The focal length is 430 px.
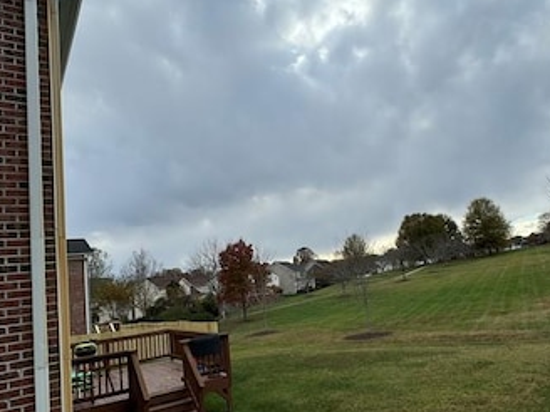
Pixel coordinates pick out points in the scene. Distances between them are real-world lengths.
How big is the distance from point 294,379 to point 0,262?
9282 mm

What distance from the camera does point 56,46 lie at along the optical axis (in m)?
4.68

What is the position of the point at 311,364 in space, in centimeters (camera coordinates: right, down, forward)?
(123, 513, 1347)

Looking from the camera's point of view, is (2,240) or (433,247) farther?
(433,247)

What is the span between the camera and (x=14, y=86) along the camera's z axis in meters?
4.30

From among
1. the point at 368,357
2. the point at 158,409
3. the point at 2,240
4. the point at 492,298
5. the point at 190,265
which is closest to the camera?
the point at 2,240

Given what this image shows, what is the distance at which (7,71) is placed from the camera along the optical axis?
4.31 m

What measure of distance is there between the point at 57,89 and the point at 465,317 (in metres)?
19.6

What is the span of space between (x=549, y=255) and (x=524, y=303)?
28.2m

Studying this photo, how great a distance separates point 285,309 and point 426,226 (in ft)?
114

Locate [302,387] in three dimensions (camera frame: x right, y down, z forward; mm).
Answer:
(748, 4581, 10474)

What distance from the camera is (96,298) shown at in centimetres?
4151

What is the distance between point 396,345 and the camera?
49.0ft

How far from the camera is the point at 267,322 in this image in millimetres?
30422

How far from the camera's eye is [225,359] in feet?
31.6

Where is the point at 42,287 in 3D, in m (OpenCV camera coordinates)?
(-2.06, 0.75, 3.97)

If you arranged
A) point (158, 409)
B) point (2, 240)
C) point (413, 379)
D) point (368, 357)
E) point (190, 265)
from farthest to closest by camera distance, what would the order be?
point (190, 265)
point (368, 357)
point (413, 379)
point (158, 409)
point (2, 240)

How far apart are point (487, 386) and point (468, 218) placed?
57.1 meters

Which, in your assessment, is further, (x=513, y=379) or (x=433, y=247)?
(x=433, y=247)

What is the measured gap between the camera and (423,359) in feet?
39.3

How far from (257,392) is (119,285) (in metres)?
37.0

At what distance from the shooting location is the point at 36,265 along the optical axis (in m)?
3.98
